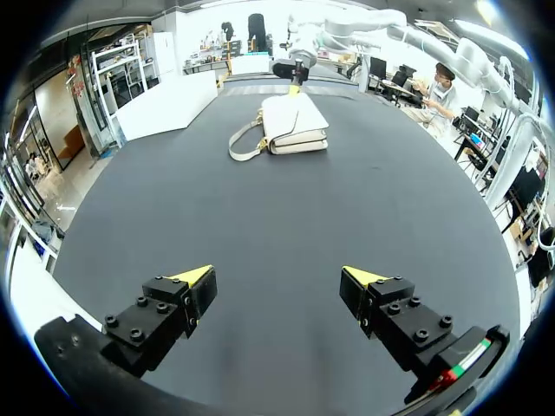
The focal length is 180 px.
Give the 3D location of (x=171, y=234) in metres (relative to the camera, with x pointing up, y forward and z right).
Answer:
(-0.047, 0.271, -0.179)

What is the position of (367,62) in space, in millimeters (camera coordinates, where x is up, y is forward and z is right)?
(1696, 1462, 1060)

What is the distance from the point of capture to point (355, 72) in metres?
3.16

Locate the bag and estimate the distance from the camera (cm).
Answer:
(294, 124), 39.1 cm

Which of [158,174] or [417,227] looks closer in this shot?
[417,227]

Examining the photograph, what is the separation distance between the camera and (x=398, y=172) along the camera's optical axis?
0.38 meters

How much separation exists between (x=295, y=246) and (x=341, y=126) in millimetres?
451

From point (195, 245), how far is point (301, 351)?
21.2 cm

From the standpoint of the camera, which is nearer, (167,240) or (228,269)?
(228,269)

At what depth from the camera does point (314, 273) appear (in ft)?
0.77

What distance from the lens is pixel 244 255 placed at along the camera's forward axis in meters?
0.25

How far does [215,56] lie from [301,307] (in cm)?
590.0

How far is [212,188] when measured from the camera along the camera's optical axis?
0.34m

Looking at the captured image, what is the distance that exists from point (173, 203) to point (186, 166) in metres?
0.12

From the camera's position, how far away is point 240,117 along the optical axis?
56.7cm

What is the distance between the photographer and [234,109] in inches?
24.74

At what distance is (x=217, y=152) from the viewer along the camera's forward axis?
1.381ft

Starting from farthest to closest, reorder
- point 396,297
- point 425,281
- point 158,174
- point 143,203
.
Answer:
point 158,174 > point 143,203 > point 425,281 > point 396,297
